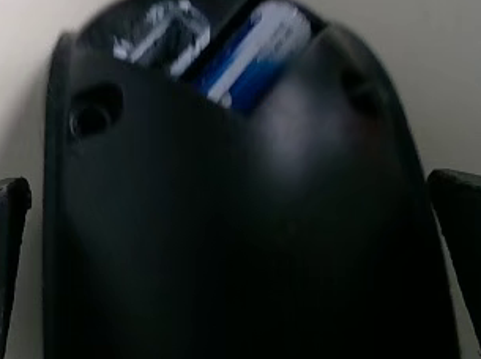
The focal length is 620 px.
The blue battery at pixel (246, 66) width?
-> 11 mm.
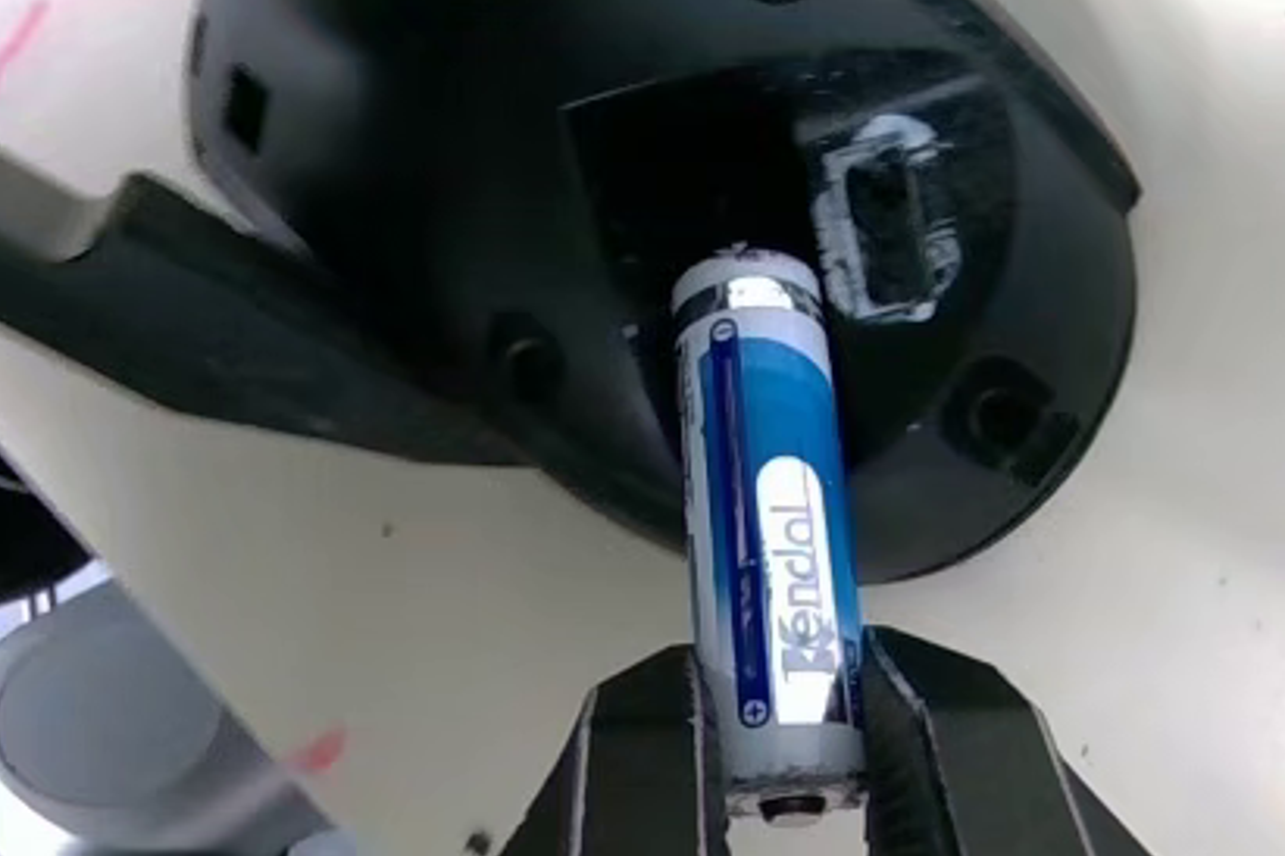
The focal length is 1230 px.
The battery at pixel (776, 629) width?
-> 13 mm.
